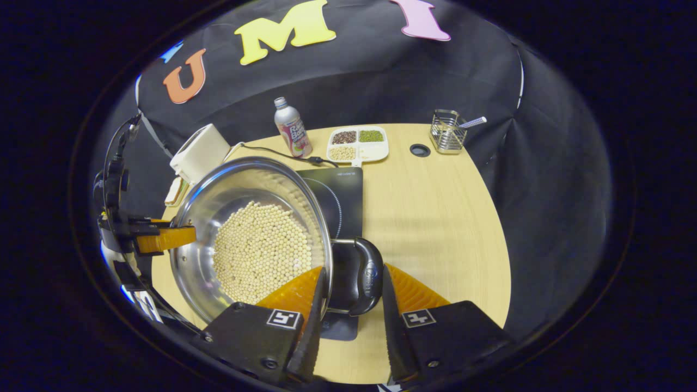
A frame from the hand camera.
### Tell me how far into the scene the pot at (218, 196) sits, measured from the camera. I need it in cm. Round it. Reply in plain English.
The pot at (218, 196) lies at roughly 20 cm from the camera.

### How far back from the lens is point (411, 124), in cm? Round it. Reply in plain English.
Point (411, 124) sits 45 cm from the camera.

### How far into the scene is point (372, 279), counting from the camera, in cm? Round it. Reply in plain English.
Relative to the camera, point (372, 279) sits at a depth of 12 cm.

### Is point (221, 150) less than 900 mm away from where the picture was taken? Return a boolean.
true

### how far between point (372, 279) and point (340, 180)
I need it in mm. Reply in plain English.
A string stretched from point (372, 279) to point (340, 180) would measure 225 mm.

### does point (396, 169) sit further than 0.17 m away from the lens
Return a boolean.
true

